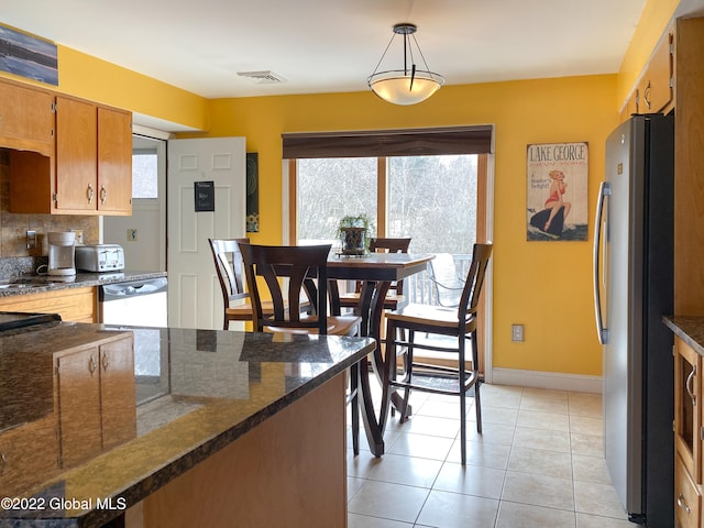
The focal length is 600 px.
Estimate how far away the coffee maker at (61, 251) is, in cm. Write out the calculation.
Opposite edges: (61, 232), (61, 276)
Real size ≈ 30.1 cm
Apparent size = 276 − 232 = 44 px
Distance from the camera = focal length × real size ÷ apparent size = 600 × 30.1 ÷ 44 = 410.5 cm
